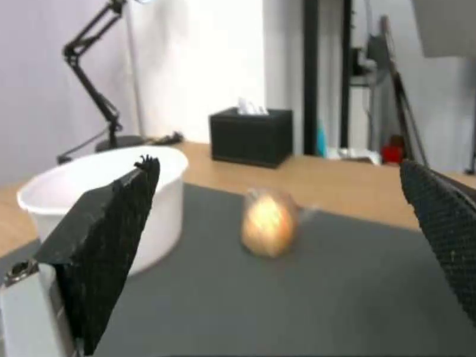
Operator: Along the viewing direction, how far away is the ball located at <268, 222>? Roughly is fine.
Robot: about 16 inches
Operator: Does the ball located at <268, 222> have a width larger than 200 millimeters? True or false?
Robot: false
